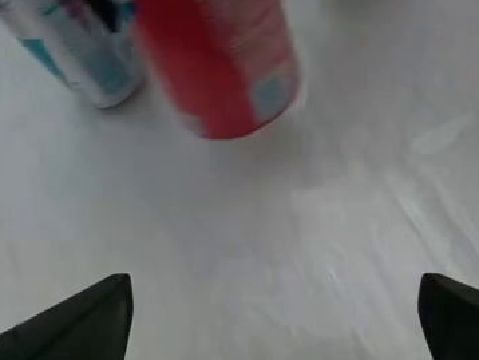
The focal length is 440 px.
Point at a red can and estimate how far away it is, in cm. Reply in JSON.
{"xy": [212, 28], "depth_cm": 17.5}
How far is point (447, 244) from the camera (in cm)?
22.1
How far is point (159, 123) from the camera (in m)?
0.27
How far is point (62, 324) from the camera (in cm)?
7.4
